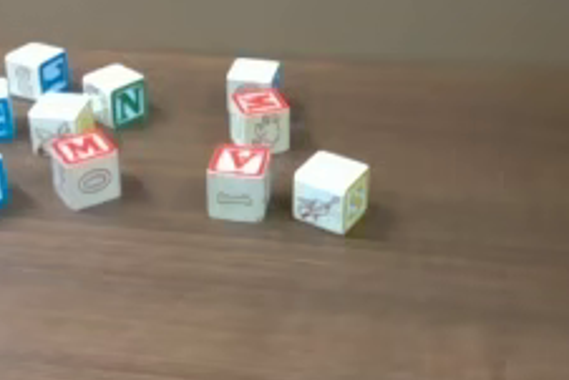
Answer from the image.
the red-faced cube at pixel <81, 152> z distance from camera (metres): 0.447
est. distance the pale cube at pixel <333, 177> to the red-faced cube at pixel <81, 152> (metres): 0.138
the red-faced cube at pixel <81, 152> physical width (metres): 0.034
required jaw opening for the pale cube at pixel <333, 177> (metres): 0.041
